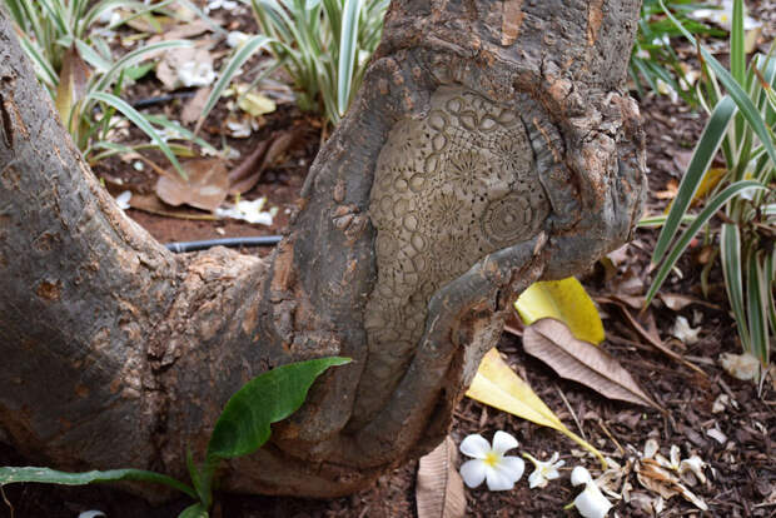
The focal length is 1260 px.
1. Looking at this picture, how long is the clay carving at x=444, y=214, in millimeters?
310 millimeters
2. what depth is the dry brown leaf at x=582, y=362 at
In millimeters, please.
1552 millimeters
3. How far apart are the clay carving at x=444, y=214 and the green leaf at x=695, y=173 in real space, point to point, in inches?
18.7 inches
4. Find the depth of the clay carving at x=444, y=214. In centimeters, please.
113.9 centimeters
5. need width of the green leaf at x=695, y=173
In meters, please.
0.020 meters
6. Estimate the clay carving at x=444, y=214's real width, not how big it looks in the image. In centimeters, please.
14.2 centimeters
